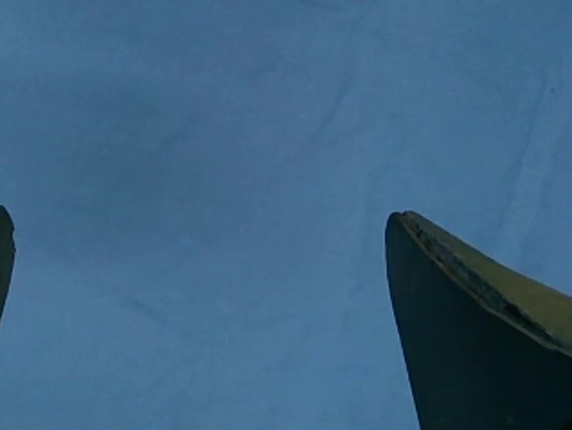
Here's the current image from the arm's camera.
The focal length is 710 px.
what is distance of the spot at pixel (533, 261) to the camera
[m] Just the number.
Answer:
0.403
Depth reading at the spot at pixel (132, 26)? [m] Just the number.
Answer:
0.287
depth of the spot at pixel (560, 189)
[m] Just the number.
Answer:
0.392
By how much does the camera's distance to the spot at pixel (116, 403) exceed its distance to the spot at pixel (515, 295)? [m] Just the number.
Answer:
0.250
Estimate how far the spot at pixel (515, 295) lies from the spot at pixel (116, 403) in the physical scene. [m] Just the number.
Answer:
0.287
How far back from the lens is the spot at pixel (389, 144)? [m] Just the number.
Answer:
0.348
How far into the scene is the spot at pixel (533, 22), counting from the camera? [m] Just the number.
Answer:
0.349
